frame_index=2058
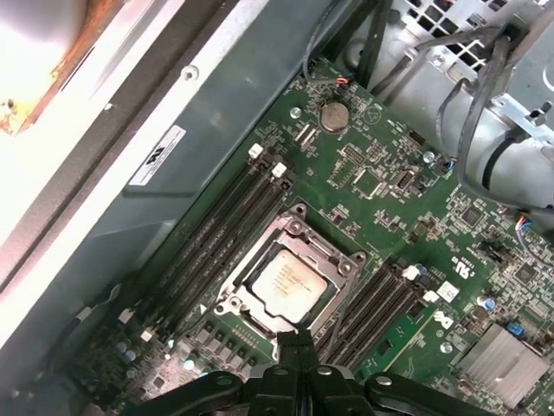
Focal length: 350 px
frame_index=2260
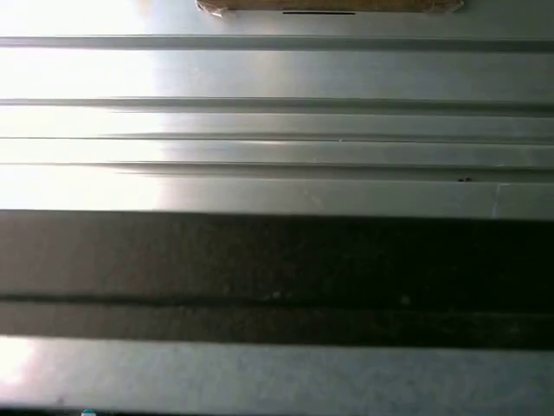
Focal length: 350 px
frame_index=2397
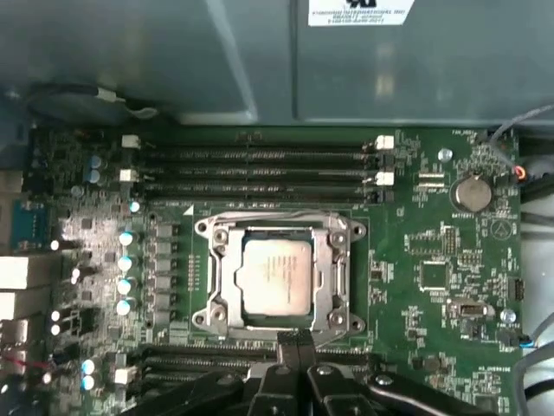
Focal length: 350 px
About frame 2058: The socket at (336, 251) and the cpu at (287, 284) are 4.2 centimeters apart.
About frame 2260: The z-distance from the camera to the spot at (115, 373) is 18.0 centimeters.
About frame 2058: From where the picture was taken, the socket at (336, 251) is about 24.5 centimeters away.
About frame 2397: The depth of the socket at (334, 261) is 20.2 centimeters.
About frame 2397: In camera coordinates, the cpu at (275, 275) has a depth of 19.9 centimeters.
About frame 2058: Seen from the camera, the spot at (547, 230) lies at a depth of 26.0 centimeters.
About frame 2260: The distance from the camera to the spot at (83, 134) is 21.3 centimeters.
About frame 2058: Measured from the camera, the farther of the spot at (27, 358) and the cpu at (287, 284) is the cpu at (287, 284).
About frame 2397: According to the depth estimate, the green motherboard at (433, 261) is 20.3 centimeters from the camera.
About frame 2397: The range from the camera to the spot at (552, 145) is 21.7 centimeters.
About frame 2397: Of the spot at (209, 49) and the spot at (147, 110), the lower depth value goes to the spot at (209, 49).
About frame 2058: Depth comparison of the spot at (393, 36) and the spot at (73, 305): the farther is the spot at (393, 36).
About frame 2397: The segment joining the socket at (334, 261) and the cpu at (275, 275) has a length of 3.5 centimeters.
